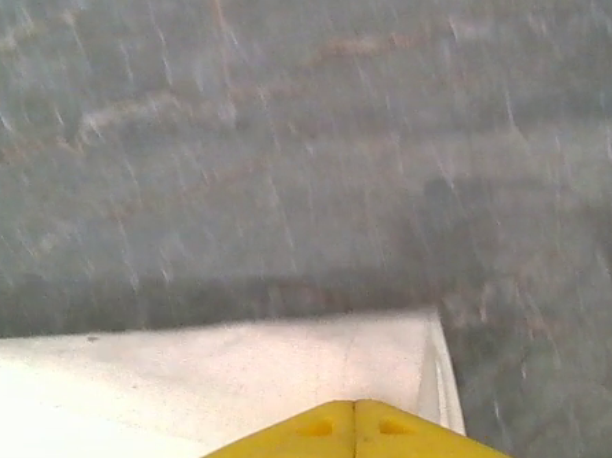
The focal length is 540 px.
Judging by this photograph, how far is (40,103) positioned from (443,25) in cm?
13.5

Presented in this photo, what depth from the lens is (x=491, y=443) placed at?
155mm

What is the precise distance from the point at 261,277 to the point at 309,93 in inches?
2.32

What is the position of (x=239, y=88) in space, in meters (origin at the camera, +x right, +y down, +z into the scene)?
(-0.021, -0.044, 0.171)

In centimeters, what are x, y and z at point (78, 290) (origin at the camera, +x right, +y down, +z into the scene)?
(-7.6, 2.0, 18.7)

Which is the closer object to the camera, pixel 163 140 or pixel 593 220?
pixel 593 220

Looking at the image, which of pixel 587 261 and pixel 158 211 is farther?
pixel 158 211

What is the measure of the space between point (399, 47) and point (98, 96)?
0.100 meters

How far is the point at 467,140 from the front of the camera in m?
0.154

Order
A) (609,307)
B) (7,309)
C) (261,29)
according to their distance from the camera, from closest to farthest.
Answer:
(609,307), (261,29), (7,309)

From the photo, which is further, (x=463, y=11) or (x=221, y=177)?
(x=221, y=177)

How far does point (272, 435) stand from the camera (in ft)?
0.256

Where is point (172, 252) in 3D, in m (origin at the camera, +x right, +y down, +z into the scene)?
(-0.043, 0.008, 0.178)

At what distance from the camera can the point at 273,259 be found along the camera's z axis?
17.0 centimetres

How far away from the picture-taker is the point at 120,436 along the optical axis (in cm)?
16.7

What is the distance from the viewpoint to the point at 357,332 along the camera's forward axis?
158 mm

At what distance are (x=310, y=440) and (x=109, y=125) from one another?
14.0 centimetres

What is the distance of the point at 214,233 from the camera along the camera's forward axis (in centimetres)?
17.4

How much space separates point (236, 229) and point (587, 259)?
0.106 m

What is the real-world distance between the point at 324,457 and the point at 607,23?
14.0 centimetres

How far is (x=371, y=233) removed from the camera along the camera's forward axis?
0.162m

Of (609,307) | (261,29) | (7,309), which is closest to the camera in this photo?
(609,307)

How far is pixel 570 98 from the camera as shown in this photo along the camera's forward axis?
0.146 metres
